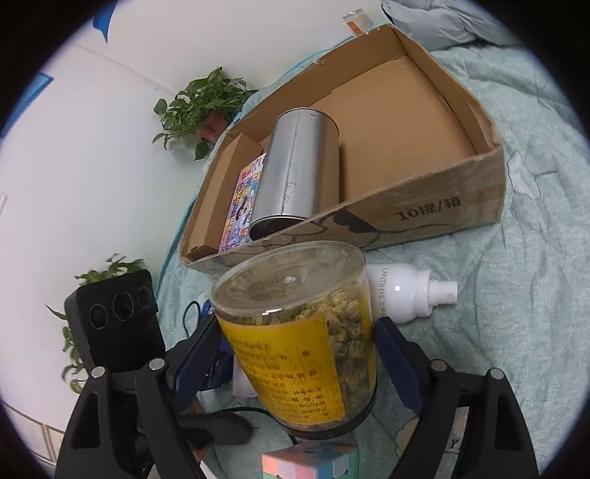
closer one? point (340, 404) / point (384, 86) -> Point (340, 404)
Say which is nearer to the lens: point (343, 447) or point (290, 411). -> Point (290, 411)
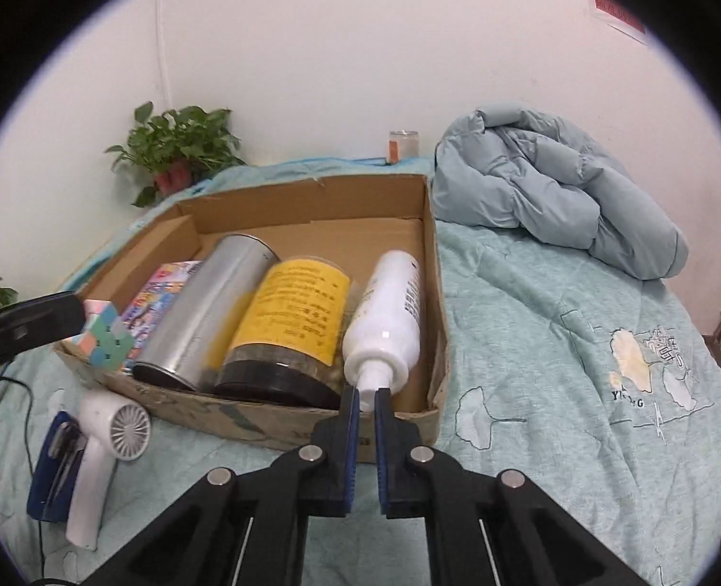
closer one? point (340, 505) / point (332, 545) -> Point (340, 505)
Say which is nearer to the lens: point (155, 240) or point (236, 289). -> Point (236, 289)
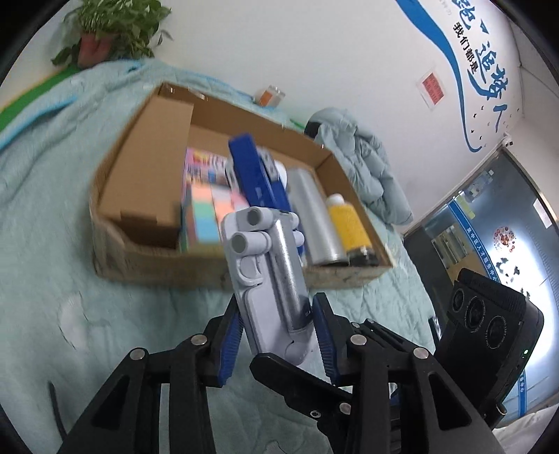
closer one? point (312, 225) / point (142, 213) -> Point (142, 213)
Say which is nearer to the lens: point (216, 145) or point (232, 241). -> Point (232, 241)
